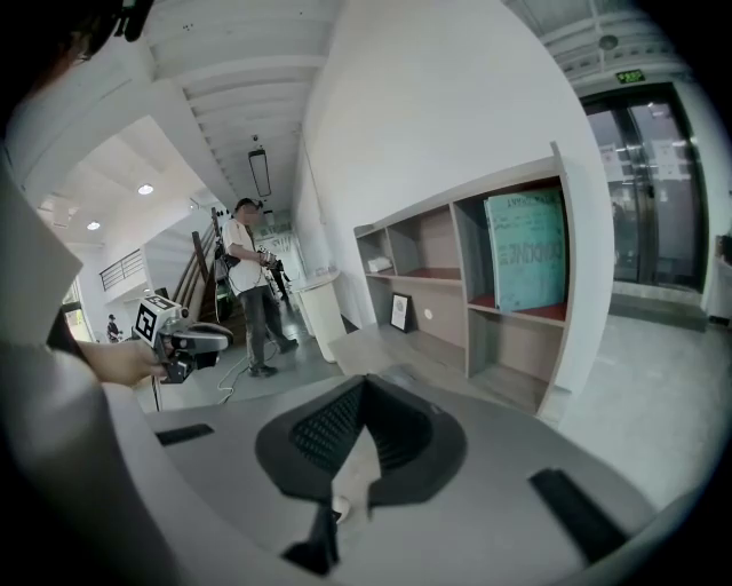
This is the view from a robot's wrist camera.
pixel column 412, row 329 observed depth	924 mm
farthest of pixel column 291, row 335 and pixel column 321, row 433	pixel column 291, row 335
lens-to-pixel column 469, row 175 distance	405 mm
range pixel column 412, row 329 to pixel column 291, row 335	2019 mm
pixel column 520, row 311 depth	311 mm
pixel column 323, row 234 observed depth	1972 mm
